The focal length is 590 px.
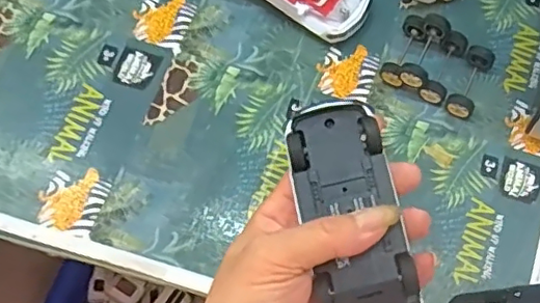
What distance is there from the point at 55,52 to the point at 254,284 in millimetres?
274

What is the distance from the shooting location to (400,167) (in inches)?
12.29

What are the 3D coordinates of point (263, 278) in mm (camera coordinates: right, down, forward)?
(-2, 59, 274)

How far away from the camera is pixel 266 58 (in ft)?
1.45

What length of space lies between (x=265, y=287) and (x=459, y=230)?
15.9cm

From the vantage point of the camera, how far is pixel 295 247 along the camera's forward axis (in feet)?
0.90

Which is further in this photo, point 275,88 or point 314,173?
point 275,88

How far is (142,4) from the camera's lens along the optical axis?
473mm

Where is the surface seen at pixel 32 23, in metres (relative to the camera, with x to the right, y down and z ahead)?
(-0.164, -0.091, 0.480)

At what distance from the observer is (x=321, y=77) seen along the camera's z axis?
0.43m

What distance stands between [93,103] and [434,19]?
0.24 metres

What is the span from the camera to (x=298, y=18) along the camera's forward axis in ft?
1.43

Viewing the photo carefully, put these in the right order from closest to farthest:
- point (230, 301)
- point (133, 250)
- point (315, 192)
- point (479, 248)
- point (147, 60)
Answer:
1. point (230, 301)
2. point (315, 192)
3. point (479, 248)
4. point (133, 250)
5. point (147, 60)

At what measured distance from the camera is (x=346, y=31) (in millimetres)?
426

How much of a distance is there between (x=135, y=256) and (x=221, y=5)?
193mm

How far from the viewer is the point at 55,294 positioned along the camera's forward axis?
1.12 metres

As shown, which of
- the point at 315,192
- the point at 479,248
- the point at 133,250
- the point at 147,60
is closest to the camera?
the point at 315,192

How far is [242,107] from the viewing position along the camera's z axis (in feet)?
1.41

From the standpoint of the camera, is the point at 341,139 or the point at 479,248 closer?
the point at 341,139

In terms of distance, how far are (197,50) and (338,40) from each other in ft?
0.33

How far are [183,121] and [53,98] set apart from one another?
3.64 inches

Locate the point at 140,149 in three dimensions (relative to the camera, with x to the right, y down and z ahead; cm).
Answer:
(-8.3, 0.0, 42.8)

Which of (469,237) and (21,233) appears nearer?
(469,237)
